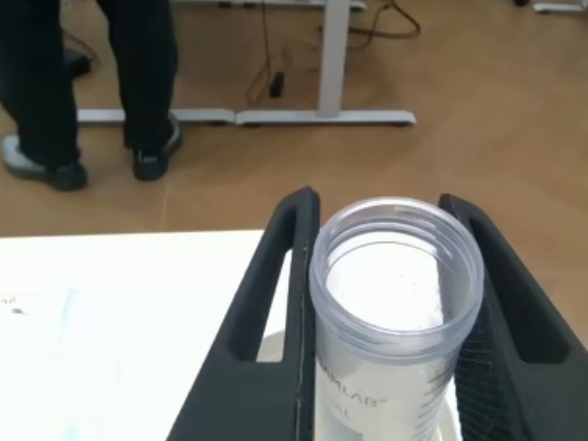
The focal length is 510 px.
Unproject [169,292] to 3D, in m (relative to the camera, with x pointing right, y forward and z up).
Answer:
(-0.069, 0.292, -0.041)

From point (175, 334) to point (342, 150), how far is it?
4.482ft

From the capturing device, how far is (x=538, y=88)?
6.265 feet

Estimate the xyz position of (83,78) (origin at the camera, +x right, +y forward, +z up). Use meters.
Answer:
(-0.728, 1.843, 0.494)

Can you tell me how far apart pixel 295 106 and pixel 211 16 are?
784mm

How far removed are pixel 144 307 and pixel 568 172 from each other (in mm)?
1590

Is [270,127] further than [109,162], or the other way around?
[270,127]

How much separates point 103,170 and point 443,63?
136.4cm

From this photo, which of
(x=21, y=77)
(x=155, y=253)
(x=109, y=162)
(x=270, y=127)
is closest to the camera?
(x=155, y=253)

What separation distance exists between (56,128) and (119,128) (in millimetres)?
353

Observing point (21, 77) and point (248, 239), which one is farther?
point (21, 77)

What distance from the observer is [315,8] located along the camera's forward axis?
235.6cm

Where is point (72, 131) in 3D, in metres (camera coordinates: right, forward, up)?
(-0.549, 1.321, 0.221)

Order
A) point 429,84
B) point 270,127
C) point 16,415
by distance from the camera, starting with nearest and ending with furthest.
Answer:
point 16,415 → point 270,127 → point 429,84

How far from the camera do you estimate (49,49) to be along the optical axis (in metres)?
1.160

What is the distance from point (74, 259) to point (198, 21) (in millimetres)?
2108

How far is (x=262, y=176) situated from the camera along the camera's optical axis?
1491 millimetres

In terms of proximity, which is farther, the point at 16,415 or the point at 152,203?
the point at 152,203

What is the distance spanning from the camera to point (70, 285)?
0.293 meters

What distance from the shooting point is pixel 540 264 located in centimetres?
125.4

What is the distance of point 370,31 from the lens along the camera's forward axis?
220.3 cm

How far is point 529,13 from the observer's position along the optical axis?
7.962 feet

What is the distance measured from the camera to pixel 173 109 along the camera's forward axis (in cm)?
169.8
